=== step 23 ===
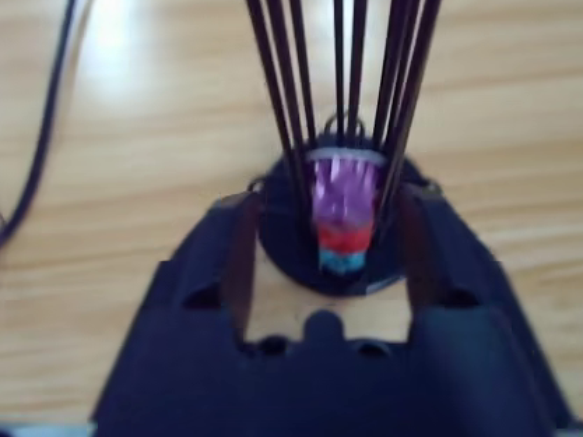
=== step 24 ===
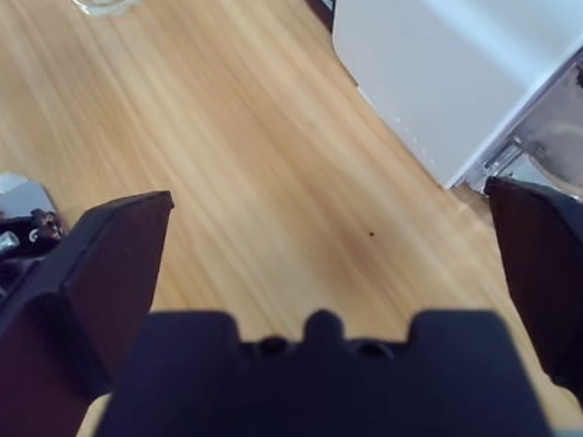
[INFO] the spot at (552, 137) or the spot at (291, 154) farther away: The spot at (291, 154)
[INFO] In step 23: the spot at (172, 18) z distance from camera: 13 inches
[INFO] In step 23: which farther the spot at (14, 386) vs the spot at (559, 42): The spot at (559, 42)
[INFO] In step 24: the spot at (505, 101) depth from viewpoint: 9 inches
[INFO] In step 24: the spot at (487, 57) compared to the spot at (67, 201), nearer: The spot at (487, 57)
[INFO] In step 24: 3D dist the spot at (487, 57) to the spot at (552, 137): 2 inches
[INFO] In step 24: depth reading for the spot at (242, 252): 13 inches
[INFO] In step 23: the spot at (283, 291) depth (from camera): 10 inches
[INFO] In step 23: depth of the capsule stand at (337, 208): 6 inches
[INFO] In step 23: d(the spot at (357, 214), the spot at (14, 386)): 9 inches
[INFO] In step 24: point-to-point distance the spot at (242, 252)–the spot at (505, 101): 8 inches
